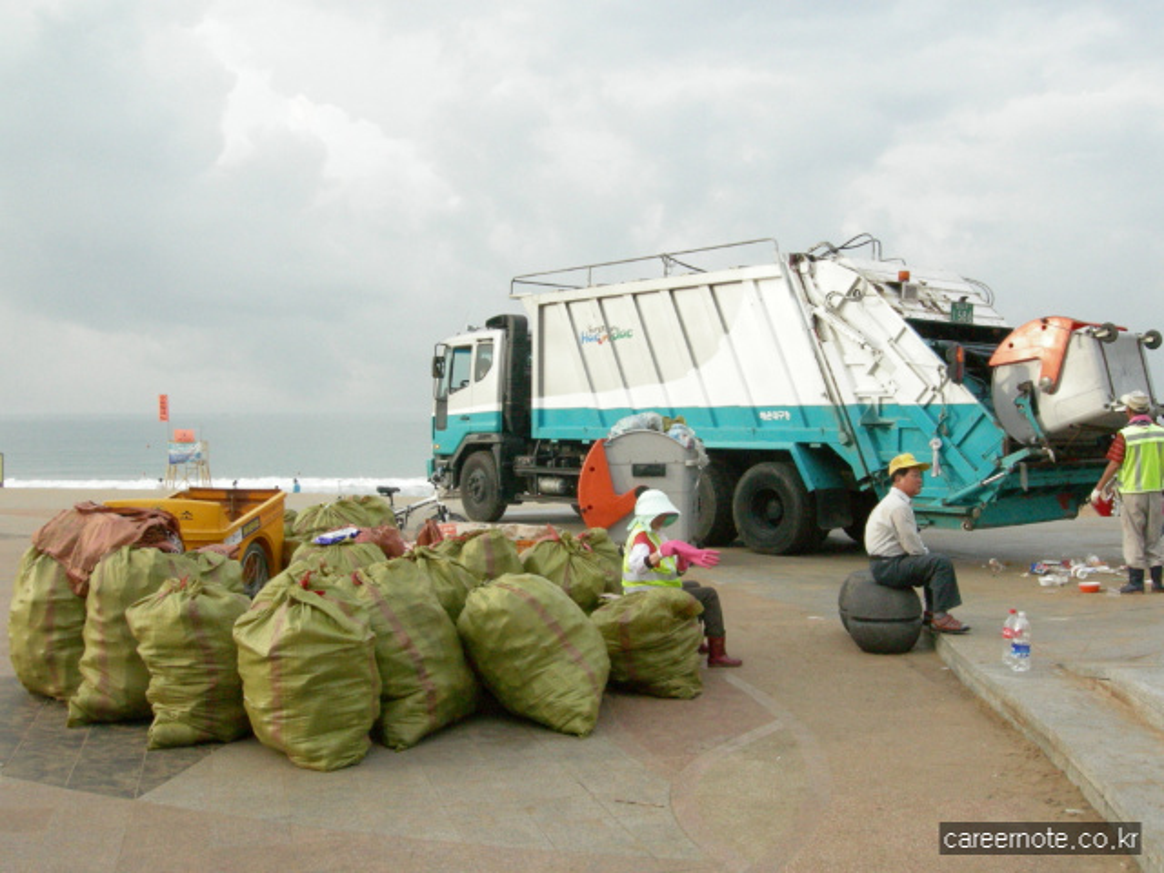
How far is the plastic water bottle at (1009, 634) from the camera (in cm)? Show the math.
Edges: (1014, 608), (1005, 664)
Actual size ≈ 31.1 cm
Size in the image = √((1014 − 1005)² + (664 − 608)²) = 57 px
Focal length ≈ 1090 px
Distance = focal length × actual size / size in the image = 1090 × 31.1 / 57 = 594.7 cm
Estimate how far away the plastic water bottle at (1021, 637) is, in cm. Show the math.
Edges: (1020, 610), (1020, 672)
Actual size ≈ 32.9 cm
Size in the image = 672 − 610 = 62 px
Distance = focal length × actual size / size in the image = 1090 × 32.9 / 62 = 578.4 cm
